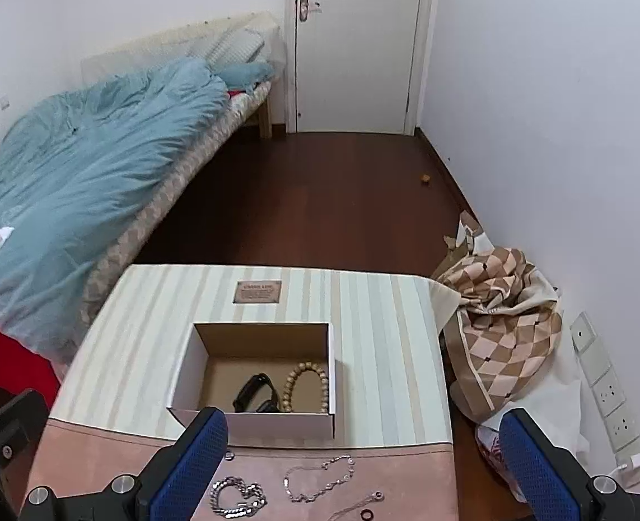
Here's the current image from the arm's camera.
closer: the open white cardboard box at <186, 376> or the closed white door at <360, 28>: The open white cardboard box
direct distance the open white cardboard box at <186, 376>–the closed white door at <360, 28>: 233.7 cm
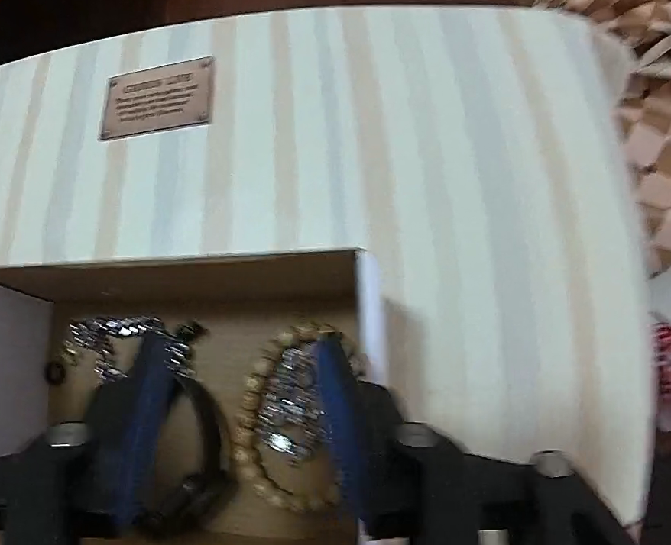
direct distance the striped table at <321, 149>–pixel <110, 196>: 12.3 cm
